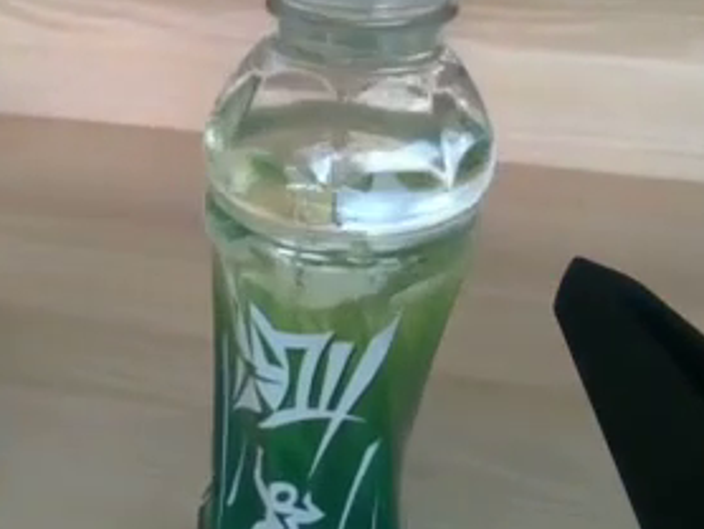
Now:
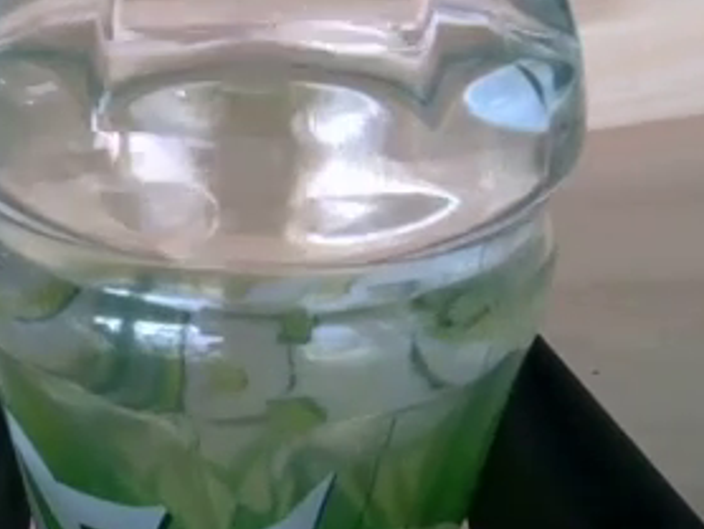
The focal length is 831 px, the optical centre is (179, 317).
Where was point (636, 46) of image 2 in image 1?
[701, 97]
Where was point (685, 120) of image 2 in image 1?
out of view
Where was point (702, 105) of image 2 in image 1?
out of view
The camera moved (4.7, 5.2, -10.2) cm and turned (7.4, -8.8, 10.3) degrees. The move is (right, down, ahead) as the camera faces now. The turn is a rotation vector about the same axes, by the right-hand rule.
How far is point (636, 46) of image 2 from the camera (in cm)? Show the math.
In image 1: (701, 97)
Lens distortion: small
With the camera's turn undone = (701, 97) rotated by (-7.4, 8.8, -10.3) degrees = (831, 83)
Shift in x = 831 − 636 = 195 px
Pixels from centre = 831 − 179 = 652 px
Depth = (focal length × move right − pixels from centre × move ahead) / shift = (831 × 4.7 − 652 × (-10.2)) / 195 = (3905.7 − (-6650.4)) / 195 = 10556.1 / 195 = 54.1 cm
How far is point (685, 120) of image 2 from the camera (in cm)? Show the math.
In image 1: out of view, so can't triangulate
Depth ≈ 52.5 cm
